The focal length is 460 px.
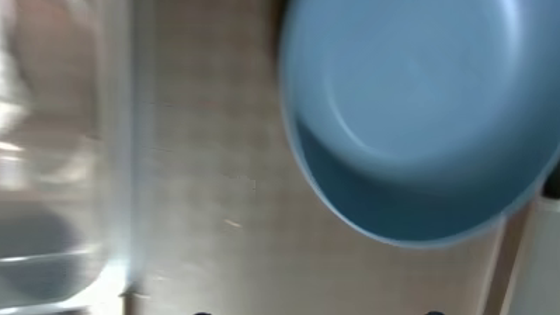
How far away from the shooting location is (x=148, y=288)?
0.884 feet

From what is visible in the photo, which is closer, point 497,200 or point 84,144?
point 84,144

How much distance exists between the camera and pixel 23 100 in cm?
22.6

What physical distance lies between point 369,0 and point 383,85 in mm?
51

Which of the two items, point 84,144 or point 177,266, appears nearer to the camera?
point 84,144

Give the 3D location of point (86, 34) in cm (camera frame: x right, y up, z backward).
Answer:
(-9.2, 5.9, -22.7)

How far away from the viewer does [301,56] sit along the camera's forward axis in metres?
0.26

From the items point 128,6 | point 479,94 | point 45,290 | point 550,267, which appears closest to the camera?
point 128,6

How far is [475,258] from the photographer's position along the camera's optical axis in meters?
0.35

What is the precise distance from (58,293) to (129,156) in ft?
0.28

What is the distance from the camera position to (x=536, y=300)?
0.34 metres

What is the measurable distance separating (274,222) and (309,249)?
3.3 centimetres

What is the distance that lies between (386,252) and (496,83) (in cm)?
14.0

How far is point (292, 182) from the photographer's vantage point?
0.28 m

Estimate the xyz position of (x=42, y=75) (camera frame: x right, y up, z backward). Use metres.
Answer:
(-0.113, 0.039, -0.226)

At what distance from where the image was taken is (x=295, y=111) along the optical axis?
25.6cm

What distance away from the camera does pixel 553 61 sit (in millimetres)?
282

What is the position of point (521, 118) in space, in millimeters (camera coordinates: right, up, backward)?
(162, 26, -296)

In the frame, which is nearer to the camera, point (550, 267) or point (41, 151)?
point (41, 151)

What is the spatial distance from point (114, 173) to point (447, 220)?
198mm

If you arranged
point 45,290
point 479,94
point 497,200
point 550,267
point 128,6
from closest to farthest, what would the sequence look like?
point 128,6 < point 45,290 < point 497,200 < point 479,94 < point 550,267

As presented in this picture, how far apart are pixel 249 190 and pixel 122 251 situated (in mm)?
78

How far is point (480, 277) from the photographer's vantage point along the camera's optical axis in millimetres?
357
